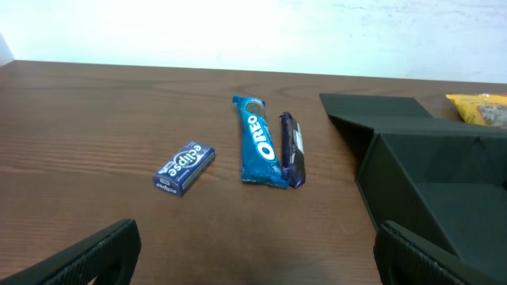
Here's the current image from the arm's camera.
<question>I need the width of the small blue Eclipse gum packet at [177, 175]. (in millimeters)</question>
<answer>It measures about 40 mm.</answer>
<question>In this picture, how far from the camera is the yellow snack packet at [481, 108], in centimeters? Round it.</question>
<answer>Maybe 45 cm.</answer>
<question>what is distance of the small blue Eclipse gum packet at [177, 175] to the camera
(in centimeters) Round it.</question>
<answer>Looks like 30 cm.</answer>
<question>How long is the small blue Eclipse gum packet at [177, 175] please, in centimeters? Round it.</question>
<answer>Roughly 8 cm.</answer>
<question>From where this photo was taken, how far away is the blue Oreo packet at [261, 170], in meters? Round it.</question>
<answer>I'd say 0.30 m.</answer>
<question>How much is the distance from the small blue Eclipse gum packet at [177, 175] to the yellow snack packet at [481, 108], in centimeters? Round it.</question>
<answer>Around 52 cm, point to point.</answer>
